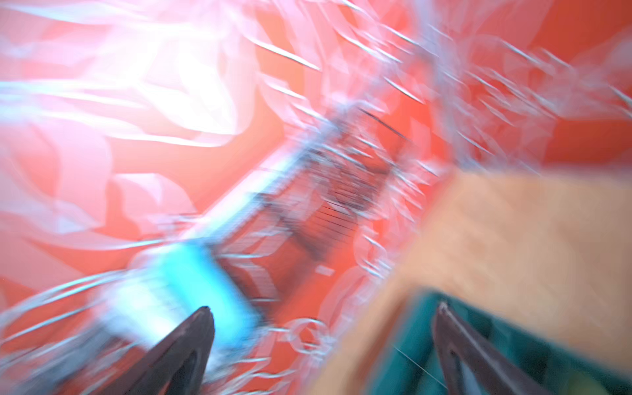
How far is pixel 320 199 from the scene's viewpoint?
492mm

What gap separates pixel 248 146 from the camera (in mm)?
394

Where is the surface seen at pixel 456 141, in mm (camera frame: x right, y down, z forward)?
(446, -151, 726)

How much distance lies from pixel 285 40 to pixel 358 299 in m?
0.58

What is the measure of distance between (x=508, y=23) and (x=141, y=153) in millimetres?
746

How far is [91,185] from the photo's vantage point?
11.56 inches

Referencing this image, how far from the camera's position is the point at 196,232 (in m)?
0.36

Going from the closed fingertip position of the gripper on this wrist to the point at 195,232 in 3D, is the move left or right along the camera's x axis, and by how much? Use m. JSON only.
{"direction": "left", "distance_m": 0.203}

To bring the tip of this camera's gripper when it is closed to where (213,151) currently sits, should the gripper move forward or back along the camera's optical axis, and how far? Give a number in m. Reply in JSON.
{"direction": "forward", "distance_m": 0.272}

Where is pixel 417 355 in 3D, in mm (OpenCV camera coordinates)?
(166, 263, 379)

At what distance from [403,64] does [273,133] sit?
406 millimetres

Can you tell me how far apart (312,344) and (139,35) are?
2.064ft

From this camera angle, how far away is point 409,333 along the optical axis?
0.39m

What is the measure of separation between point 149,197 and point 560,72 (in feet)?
2.70

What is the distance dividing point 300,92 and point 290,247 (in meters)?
0.30

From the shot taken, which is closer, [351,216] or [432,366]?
[432,366]

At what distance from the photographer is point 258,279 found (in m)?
0.44

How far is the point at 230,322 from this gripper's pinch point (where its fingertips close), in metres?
0.24

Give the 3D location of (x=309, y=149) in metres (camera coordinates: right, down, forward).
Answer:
(-0.022, -0.080, 0.455)

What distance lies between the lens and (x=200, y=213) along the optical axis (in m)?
0.36

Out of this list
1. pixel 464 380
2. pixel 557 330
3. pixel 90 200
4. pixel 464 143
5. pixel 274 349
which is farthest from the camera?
pixel 464 143

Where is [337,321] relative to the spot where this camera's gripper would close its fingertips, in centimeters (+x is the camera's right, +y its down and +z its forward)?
(4.3, 25.5, 46.3)

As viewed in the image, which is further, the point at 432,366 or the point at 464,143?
the point at 464,143

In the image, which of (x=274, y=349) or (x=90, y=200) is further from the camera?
(x=274, y=349)

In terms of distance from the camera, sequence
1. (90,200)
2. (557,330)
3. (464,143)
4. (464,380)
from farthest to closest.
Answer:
(464,143)
(557,330)
(90,200)
(464,380)

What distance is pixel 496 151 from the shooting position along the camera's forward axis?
0.68 meters

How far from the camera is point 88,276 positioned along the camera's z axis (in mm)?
300
